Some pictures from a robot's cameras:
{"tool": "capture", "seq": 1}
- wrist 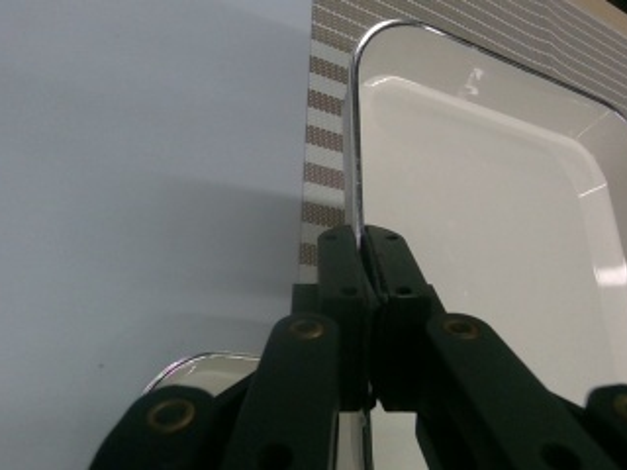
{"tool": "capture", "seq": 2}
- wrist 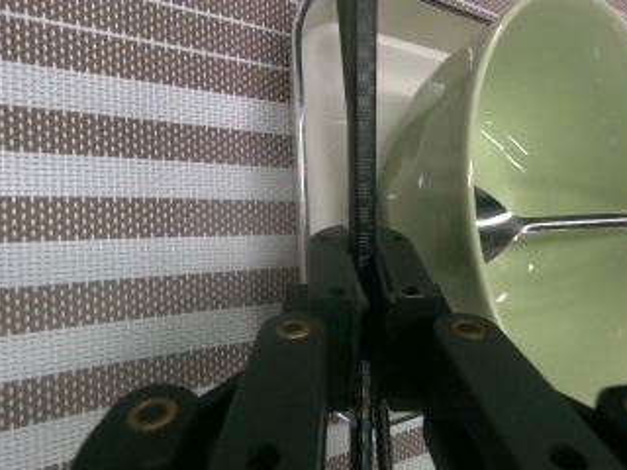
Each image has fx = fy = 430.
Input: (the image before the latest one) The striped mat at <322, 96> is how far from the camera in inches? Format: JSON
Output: {"value_in": 9.8}
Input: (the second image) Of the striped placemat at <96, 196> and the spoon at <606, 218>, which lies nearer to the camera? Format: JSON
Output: {"value": "striped placemat"}
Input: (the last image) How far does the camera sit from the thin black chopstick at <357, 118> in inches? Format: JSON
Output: {"value_in": 3.4}
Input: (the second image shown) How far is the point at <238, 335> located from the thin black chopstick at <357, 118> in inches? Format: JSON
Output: {"value_in": 3.1}
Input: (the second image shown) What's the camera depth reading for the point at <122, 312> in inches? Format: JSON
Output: {"value_in": 4.6}
